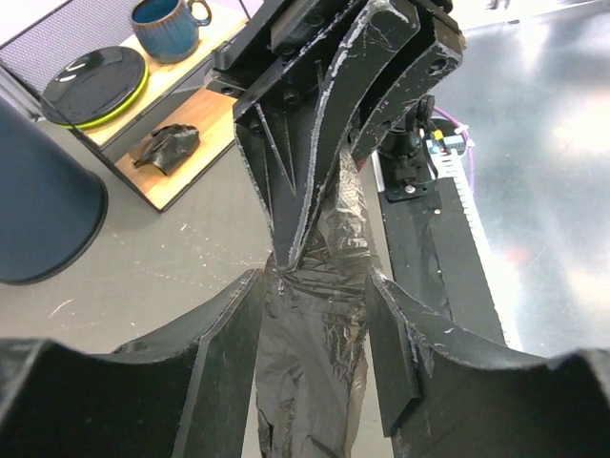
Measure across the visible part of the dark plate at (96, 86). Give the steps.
Actual span ≈ 14.7 cm
Edges: (46, 117), (143, 58)
Span in the image = √((143 − 46)² + (117 − 58)²) = 114 px
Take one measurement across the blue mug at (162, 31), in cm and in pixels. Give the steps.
Actual span ≈ 8.1 cm
Edges: (134, 31), (197, 31)
Span in the image = 197 − 134 = 63 px
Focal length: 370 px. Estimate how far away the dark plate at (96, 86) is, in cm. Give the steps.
Depth = focal length × actual span ÷ span in the image = 370 × 14.7 ÷ 114 = 47.7 cm
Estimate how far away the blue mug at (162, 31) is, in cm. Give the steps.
Depth = focal length × actual span ÷ span in the image = 370 × 8.1 ÷ 63 = 47.6 cm
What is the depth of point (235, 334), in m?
0.100
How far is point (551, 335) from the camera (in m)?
0.429
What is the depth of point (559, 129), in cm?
56.0
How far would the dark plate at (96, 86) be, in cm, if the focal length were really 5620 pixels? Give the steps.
Depth = focal length × actual span ÷ span in the image = 5620 × 14.7 ÷ 114 = 724.7 cm
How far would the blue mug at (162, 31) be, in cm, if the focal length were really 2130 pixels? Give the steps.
Depth = focal length × actual span ÷ span in the image = 2130 × 8.1 ÷ 63 = 273.9 cm
